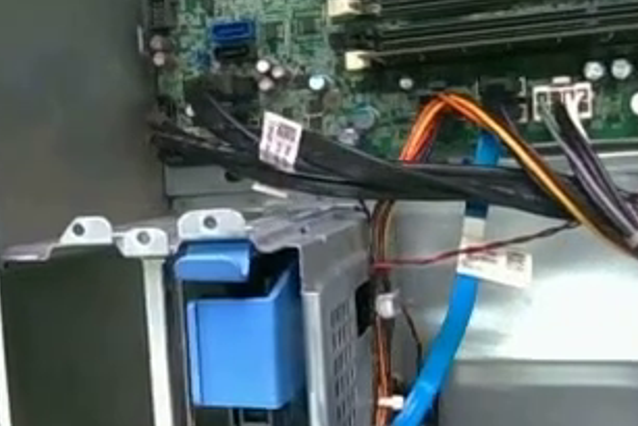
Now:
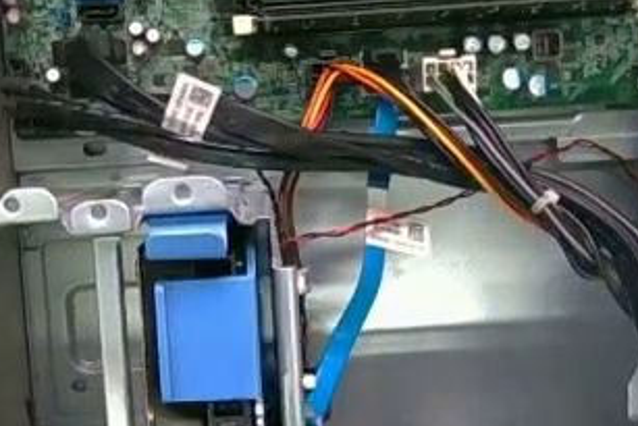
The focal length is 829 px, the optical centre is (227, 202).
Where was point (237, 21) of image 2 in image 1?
[350, 57]
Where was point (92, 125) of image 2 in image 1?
[206, 157]
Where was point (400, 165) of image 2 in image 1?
[489, 195]
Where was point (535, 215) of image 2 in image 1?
[632, 248]
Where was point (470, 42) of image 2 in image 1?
[592, 68]
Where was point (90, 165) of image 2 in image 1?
[229, 190]
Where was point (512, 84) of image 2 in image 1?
out of view
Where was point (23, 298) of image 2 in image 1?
hidden
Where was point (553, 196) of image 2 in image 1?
out of view
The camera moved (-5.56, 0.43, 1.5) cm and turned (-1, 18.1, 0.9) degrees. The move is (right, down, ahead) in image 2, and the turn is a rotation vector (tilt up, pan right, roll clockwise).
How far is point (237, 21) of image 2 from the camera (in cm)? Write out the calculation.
Same point in image 1: (350, 57)
Lens distortion: small
Corrected for the turn = (350, 57) rotated by (1, -18.1, -0.9) degrees = (83, 41)
Disparity in x = 83 - 237 = -154 px
Pixels from centre = 83 - 227 = -144 px
Depth = (focal length · move right - pixels from centre · move ahead) / disparity = (829 · (-5.56) - (-144) · 1.5) / (-154) = (-4609.24 - (-216)) / (-154) = -4393.24 / (-154) = 28.5 cm
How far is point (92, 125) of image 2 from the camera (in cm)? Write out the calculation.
Same point in image 1: (206, 157)
Lens distortion: small
Corrected for the turn = (206, 157) rotated by (1, -18.1, -0.9) degrees = (-68, 142)
Disparity in x = -68 - 92 = -160 px
Pixels from centre = -68 - 227 = -295 px
Depth = (focal length · move right - pixels from centre · move ahead) / disparity = (829 · (-5.56) - (-295) · 1.5) / (-160) = (-4609.24 - (-442.5)) / (-160) = -4166.74 / (-160) = 26.0 cm
